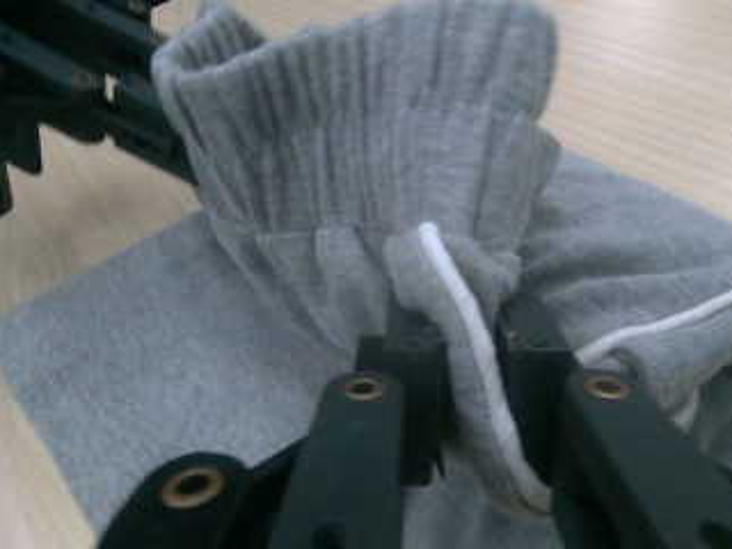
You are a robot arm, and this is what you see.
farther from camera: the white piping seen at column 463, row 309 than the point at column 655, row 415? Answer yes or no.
Yes.
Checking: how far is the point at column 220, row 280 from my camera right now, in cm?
Looks like 20.7cm.
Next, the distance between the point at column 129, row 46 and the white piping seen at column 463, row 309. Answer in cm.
It comes to 15.8cm.
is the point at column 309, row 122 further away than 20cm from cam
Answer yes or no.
No.
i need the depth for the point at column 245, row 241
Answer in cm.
Looks like 16.6cm.
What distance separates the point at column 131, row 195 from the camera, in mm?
284mm from the camera.
